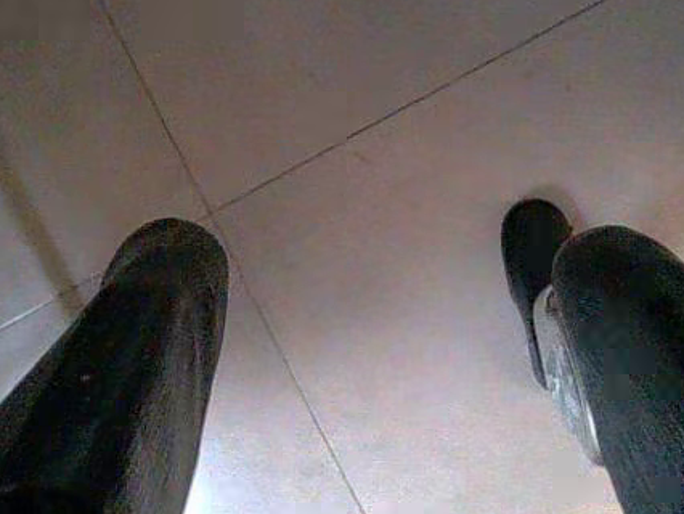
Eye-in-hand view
quick q: pixel column 530, row 37 under 0.4 m from the cam?
Answer: no
Tell me the distance between pixel column 252, row 146 and pixel column 485, row 140. (Unit: metres)
Answer: About 0.248 m apart.
Need the farther of pixel column 485, row 140 and pixel column 577, row 346 from the camera.
Answer: Pixel column 485, row 140 is further.
how about pixel column 26, row 166, is it farther than 2 m from the camera
Answer: no
is pixel column 504, row 228 further away than 2 m from cam
Answer: no
Using depth, how far is pixel column 504, row 228 from pixel column 530, row 37, in metres?
Answer: It's about 0.190 m.
I'd like to know the distance between pixel column 577, row 346 and pixel column 26, row 166. (Unit: metres)
Answer: ~0.794 m
how far away is pixel column 252, row 146 from the camera in this shot
(Unit: metres)
Answer: Somewhere near 0.703 m.
